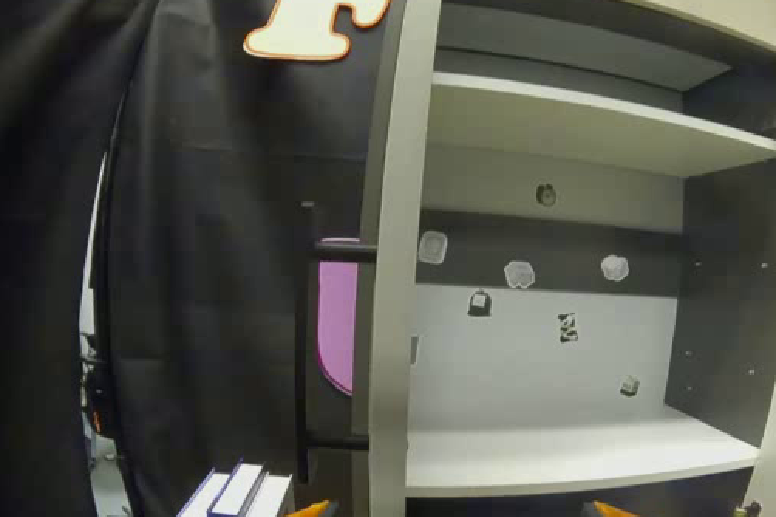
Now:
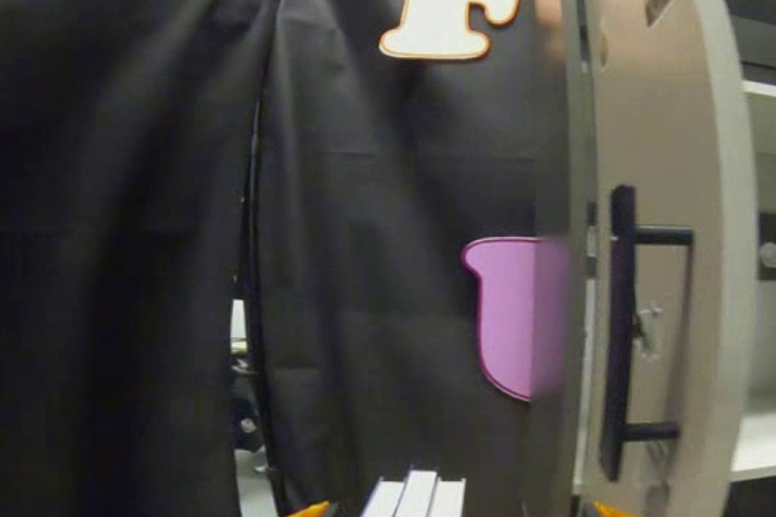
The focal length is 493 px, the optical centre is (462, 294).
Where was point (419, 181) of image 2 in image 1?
[264, 180]
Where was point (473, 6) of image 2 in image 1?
[342, 8]
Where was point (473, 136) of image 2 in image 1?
[324, 137]
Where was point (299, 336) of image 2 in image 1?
[144, 328]
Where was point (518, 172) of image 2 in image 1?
[358, 174]
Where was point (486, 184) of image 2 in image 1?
[330, 185]
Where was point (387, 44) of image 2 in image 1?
[251, 42]
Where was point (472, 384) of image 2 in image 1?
[305, 380]
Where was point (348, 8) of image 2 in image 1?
[225, 5]
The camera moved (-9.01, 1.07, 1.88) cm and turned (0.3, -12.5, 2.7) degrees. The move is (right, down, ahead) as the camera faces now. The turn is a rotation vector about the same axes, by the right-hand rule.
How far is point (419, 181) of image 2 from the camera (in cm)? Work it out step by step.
Same point in image 1: (264, 180)
Lens distortion: too large to triangulate
Depth ≈ 73.8 cm
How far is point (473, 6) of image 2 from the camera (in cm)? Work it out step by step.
Same point in image 1: (342, 8)
Lens distortion: too large to triangulate
Depth ≈ 69.3 cm
